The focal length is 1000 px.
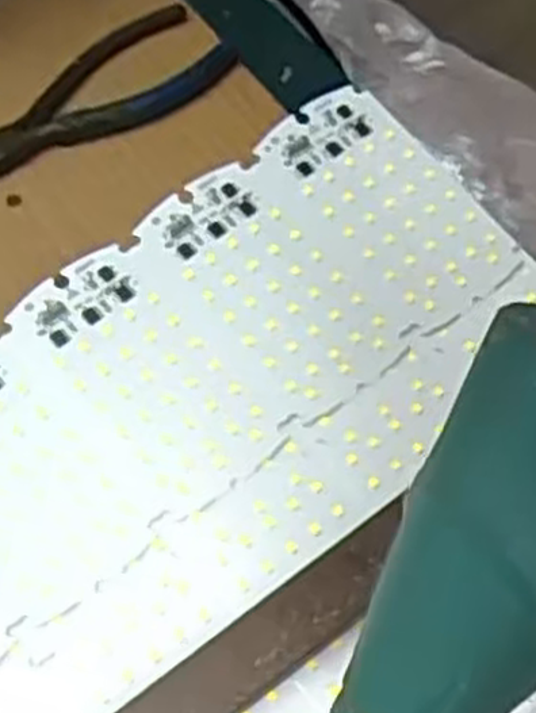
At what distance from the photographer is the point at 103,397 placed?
1.003 ft

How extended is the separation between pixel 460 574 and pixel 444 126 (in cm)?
55.2

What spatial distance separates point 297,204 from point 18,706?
0.593 ft

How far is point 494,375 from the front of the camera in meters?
0.17

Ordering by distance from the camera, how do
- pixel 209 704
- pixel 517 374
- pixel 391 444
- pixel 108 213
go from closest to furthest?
pixel 517 374 < pixel 209 704 < pixel 391 444 < pixel 108 213

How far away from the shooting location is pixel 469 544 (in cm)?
16.5

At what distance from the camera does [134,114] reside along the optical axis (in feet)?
1.38

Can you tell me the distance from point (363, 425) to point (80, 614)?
0.334 feet

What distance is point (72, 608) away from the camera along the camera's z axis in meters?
0.28

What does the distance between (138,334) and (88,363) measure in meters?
0.02

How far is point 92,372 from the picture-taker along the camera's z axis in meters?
0.31

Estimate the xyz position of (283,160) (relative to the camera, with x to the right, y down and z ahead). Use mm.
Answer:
(5, -63, 346)

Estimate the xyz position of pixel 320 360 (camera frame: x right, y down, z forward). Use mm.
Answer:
(16, 2, 314)

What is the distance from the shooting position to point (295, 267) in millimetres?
328

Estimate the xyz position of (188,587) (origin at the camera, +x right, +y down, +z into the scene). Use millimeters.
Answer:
(-23, 66, 279)

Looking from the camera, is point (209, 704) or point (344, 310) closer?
point (209, 704)

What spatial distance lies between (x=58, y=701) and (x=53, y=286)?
13.0 cm

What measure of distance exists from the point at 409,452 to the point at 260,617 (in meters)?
0.07

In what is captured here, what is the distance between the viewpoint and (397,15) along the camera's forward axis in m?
0.65

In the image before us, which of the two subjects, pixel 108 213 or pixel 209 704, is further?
pixel 108 213

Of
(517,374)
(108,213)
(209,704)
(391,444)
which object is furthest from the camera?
(108,213)

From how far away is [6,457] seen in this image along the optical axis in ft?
0.97
